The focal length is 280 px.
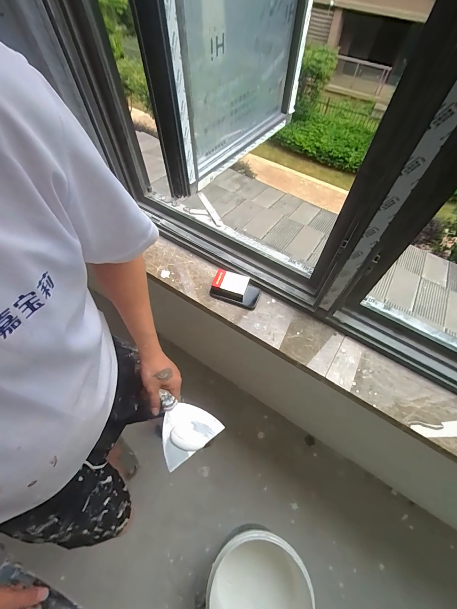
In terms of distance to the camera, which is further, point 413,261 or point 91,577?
point 413,261

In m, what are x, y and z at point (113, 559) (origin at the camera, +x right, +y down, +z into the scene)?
(-0.455, 1.008, 1.099)

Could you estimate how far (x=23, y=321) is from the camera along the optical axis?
220 mm

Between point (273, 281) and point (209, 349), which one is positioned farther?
point (209, 349)

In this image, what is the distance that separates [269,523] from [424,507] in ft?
2.074

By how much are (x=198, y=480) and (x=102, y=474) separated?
720 millimetres

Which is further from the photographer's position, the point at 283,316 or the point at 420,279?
the point at 420,279

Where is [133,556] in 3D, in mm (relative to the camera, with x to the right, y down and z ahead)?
(-377, 999, 1103)

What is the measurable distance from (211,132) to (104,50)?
0.984 ft

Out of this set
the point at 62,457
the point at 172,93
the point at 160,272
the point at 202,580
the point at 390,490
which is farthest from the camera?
the point at 390,490

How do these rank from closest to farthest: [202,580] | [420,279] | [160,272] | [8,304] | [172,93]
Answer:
[8,304], [172,93], [160,272], [202,580], [420,279]

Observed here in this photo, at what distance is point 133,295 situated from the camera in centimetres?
45.4

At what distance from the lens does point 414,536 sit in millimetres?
1106

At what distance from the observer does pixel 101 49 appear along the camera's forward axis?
0.538 meters

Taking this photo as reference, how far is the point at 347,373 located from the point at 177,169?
27.19 inches

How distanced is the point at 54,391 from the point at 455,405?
77.7 cm

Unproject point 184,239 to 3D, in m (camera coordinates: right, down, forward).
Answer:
(-0.130, -0.195, 0.819)

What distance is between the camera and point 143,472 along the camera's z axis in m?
1.259

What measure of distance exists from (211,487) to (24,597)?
884mm

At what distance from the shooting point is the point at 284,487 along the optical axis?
1180 millimetres

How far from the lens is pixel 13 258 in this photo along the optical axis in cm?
20.0

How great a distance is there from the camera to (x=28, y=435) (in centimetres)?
27.4

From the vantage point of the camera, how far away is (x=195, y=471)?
1.220m
